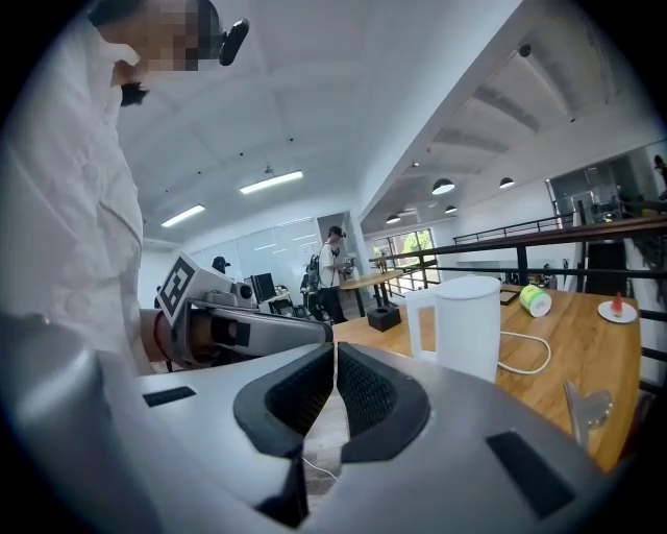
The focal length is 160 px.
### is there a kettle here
yes

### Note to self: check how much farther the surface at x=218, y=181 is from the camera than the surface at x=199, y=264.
9.2 ft

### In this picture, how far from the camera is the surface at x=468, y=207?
16.0 ft

